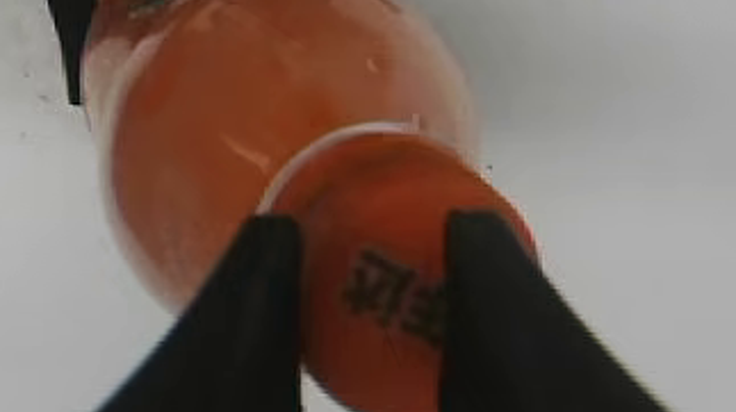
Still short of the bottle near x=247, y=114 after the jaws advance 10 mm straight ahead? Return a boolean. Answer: True
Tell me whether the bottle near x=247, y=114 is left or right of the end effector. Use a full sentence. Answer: To reach the bottle near x=247, y=114, the hand has to go left.
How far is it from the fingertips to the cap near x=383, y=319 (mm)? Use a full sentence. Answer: The cap near x=383, y=319 lies roughly 9 mm from the fingertips.
